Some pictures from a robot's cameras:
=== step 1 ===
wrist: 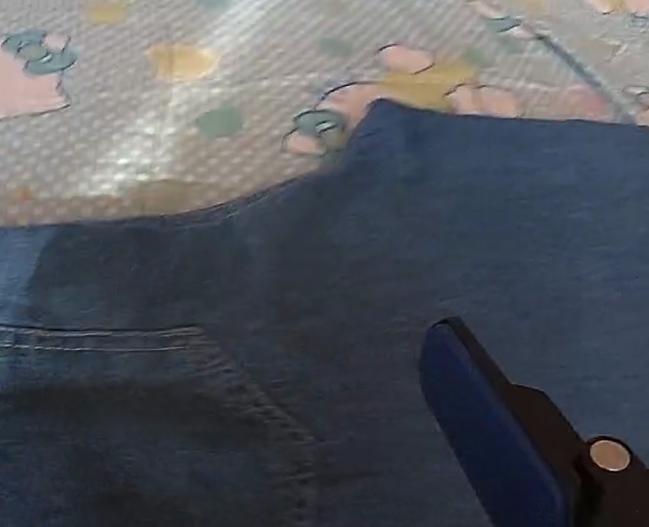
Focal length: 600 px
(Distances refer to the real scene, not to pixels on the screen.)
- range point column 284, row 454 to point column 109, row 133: 15.2 cm.
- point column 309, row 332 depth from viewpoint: 19.7 cm.
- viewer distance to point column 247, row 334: 18.9 cm.
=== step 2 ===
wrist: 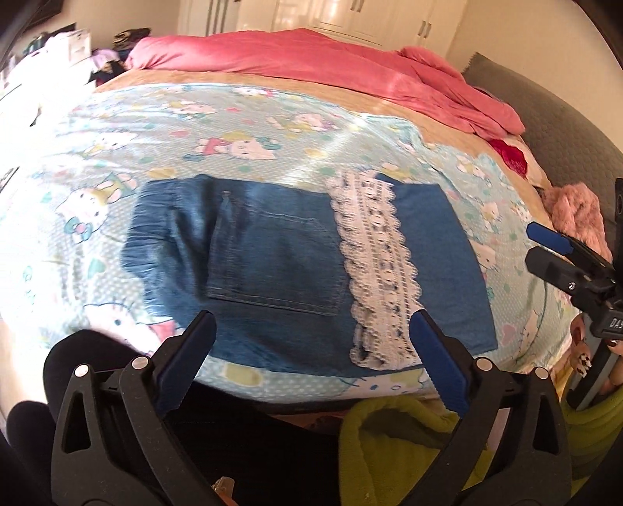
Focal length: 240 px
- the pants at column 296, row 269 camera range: 19.0 cm.
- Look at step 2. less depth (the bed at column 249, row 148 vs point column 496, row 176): The bed at column 249, row 148.
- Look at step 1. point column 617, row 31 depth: 43.2 cm.
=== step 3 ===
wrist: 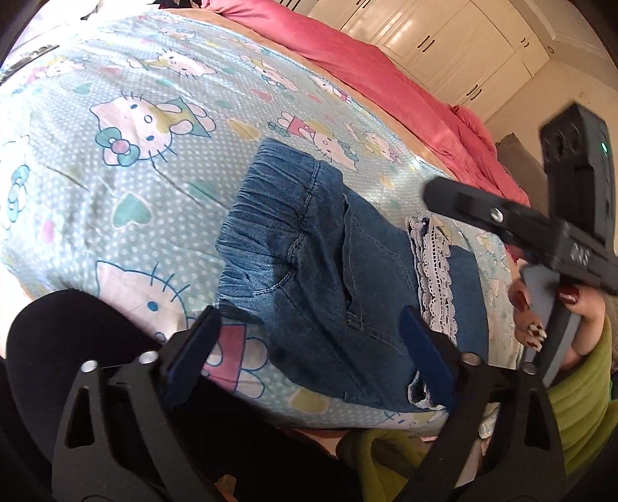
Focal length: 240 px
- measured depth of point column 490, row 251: 50.3 cm.
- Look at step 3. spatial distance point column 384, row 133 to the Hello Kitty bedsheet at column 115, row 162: 48.3 cm.
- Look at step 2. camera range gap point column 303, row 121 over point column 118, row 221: 21.6 cm.
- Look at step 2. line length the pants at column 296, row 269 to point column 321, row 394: 10.8 cm.
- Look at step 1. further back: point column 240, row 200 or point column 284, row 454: Point column 240, row 200.
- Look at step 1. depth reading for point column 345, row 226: 22.5 cm.
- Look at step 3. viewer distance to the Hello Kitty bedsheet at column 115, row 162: 12.1 cm.
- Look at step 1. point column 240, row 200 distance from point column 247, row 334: 6.0 cm.
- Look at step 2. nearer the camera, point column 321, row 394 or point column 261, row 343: Point column 261, row 343.
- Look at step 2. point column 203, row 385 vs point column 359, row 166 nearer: Point column 203, row 385.
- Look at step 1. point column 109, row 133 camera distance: 23.8 cm.
